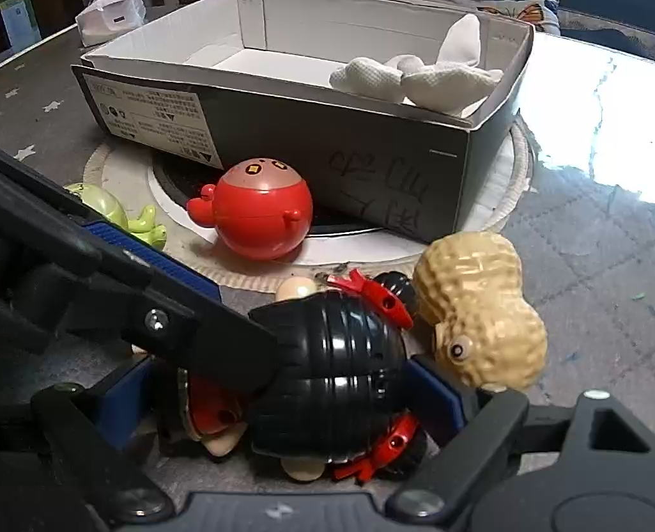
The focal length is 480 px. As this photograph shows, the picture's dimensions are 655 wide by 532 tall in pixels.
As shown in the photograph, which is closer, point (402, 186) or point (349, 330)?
point (349, 330)

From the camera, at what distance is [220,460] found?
15.4cm

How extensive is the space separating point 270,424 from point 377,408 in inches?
1.09

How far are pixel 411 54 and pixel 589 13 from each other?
5.280 feet

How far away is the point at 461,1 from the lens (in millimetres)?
1376

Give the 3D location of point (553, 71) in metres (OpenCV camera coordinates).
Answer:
(0.232, -0.190, 0.410)

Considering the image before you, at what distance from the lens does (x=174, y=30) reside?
1.181 ft

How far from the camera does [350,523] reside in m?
0.053

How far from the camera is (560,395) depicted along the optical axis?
17.2cm

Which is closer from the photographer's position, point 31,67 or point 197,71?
point 197,71

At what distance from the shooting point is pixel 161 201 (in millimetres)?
281

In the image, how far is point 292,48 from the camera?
0.419 meters

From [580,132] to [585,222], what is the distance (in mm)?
116

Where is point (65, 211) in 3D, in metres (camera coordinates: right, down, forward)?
(-0.084, -0.017, 0.136)

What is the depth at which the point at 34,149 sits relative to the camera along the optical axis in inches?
13.46

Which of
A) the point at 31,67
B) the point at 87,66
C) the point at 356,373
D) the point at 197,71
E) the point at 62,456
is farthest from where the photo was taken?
the point at 31,67

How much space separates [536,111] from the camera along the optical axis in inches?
13.55

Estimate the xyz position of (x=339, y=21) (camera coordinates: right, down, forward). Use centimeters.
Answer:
(1.5, -21.4, 38.0)

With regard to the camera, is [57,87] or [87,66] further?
[57,87]

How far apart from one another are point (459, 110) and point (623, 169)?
0.178 meters

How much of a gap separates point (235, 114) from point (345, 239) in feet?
0.290

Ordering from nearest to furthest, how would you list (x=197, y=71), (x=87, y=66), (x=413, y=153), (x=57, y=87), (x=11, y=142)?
(x=413, y=153)
(x=197, y=71)
(x=87, y=66)
(x=11, y=142)
(x=57, y=87)

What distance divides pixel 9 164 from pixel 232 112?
0.453 ft
